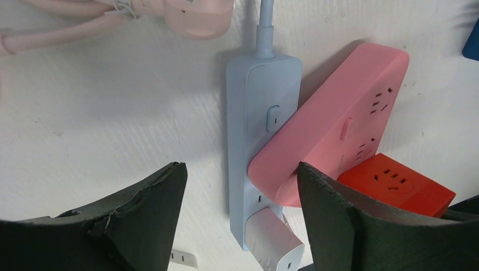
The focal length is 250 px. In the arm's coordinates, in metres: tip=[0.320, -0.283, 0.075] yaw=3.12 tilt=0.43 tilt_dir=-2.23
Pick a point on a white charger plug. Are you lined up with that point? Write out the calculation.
White charger plug: pixel (277, 240)
Where the gripper would land: (233, 149)
Gap right in the image ≈ 0.023 m
Gap up in the image ≈ -0.060 m
Image right, in the arm's axes = (cos(yaw), sin(yaw)) = (cos(3.12), sin(3.12)) = (-1.000, 0.022)
Image up, in the arm's axes = (-sin(yaw), cos(yaw)) = (-0.022, -1.000)
Move = gap right × image right + gap up × image up = 0.023 × (-1.000, 0.022) + (-0.060) × (-0.022, -1.000) = (-0.022, 0.061) m
Goal = tip + move = (0.320, -0.283) + (-0.022, 0.061) = (0.298, -0.222) m
Distance to move = √((-0.022)² + 0.061²) = 0.065 m
Lined up (within 0.02 m)? 0.065 ≥ 0.02, so no
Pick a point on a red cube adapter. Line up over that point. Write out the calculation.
Red cube adapter: pixel (398, 183)
Where the gripper would land: (233, 149)
Gap right in the image ≈ 0.115 m
Gap up in the image ≈ -0.027 m
Image right, in the arm's axes = (cos(yaw), sin(yaw)) = (cos(3.12), sin(3.12)) = (-1.000, 0.022)
Image up, in the arm's axes = (-sin(yaw), cos(yaw)) = (-0.022, -1.000)
Move = gap right × image right + gap up × image up = 0.115 × (-1.000, 0.022) + (-0.027) × (-0.022, -1.000) = (-0.114, 0.030) m
Goal = tip + move = (0.320, -0.283) + (-0.114, 0.030) = (0.206, -0.253) m
Distance to move = √((-0.114)² + 0.030²) = 0.118 m
Lined up already (within 0.02 m)? 0.118 ≥ 0.02, so no
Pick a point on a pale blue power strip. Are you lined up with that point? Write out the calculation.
Pale blue power strip: pixel (262, 130)
Where the gripper would land: (233, 149)
Gap right in the image ≈ 0.019 m
Gap up in the image ≈ 0.015 m
Image right, in the arm's axes = (cos(yaw), sin(yaw)) = (cos(3.12), sin(3.12)) = (-1.000, 0.022)
Image up, in the arm's axes = (-sin(yaw), cos(yaw)) = (-0.022, -1.000)
Move = gap right × image right + gap up × image up = 0.019 × (-1.000, 0.022) + 0.015 × (-0.022, -1.000) = (-0.019, -0.015) m
Goal = tip + move = (0.320, -0.283) + (-0.019, -0.015) = (0.301, -0.298) m
Distance to move = √((-0.019)² + (-0.015)²) = 0.024 m
Lined up (within 0.02 m)? 0.024 ≥ 0.02, so no
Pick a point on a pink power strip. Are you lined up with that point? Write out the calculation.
Pink power strip: pixel (333, 124)
Where the gripper would land: (233, 149)
Gap right in the image ≈ 0.058 m
Gap up in the image ≈ 0.023 m
Image right, in the arm's axes = (cos(yaw), sin(yaw)) = (cos(3.12), sin(3.12)) = (-1.000, 0.022)
Image up, in the arm's axes = (-sin(yaw), cos(yaw)) = (-0.022, -1.000)
Move = gap right × image right + gap up × image up = 0.058 × (-1.000, 0.022) + 0.023 × (-0.022, -1.000) = (-0.059, -0.022) m
Goal = tip + move = (0.320, -0.283) + (-0.059, -0.022) = (0.261, -0.305) m
Distance to move = √((-0.059)² + (-0.022)²) = 0.063 m
Lined up (within 0.02 m)? 0.063 ≥ 0.02, so no
